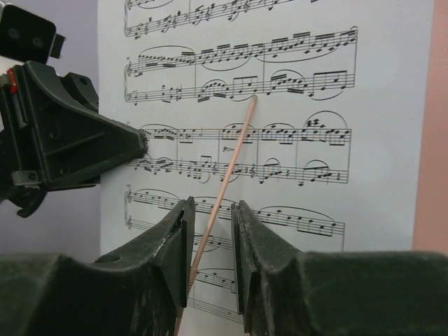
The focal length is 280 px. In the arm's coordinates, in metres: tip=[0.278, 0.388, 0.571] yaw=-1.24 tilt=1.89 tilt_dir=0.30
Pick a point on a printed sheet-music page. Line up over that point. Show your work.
Printed sheet-music page: at (334, 69)
Spot straight below the gripper: (222, 242)
Gap right in the image ~ 0.068 m
Gap up in the image ~ 0.021 m
Image right, in the arm's axes = (cos(yaw), sin(yaw)) = (cos(-1.24), sin(-1.24)) = (0.325, -0.946)
Image up, in the arm's axes = (-sin(yaw), cos(yaw)) = (0.946, 0.325)
Move = gap right * image right + gap up * image up = 0.068 * (0.325, -0.946) + 0.021 * (0.946, 0.325) = (0.042, -0.058) m
Target = tip + move = (0.278, 0.388) + (0.042, -0.058) = (0.320, 0.330) m
Distance to move = sqrt(0.042**2 + (-0.058)**2) = 0.072 m
Lined up to begin with (within 0.02 m)? 0.072 >= 0.02, so no
